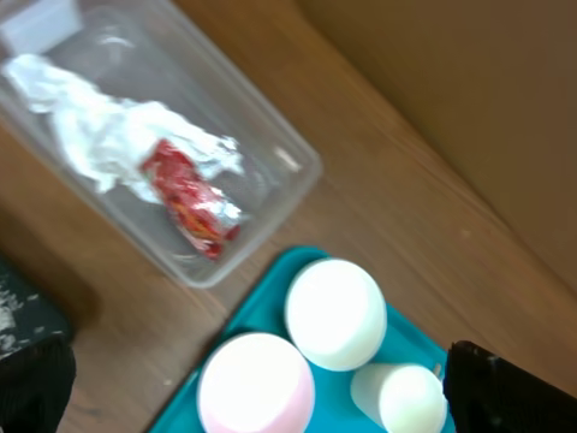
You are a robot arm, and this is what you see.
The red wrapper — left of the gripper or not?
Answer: Yes
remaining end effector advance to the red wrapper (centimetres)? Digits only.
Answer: 31.9
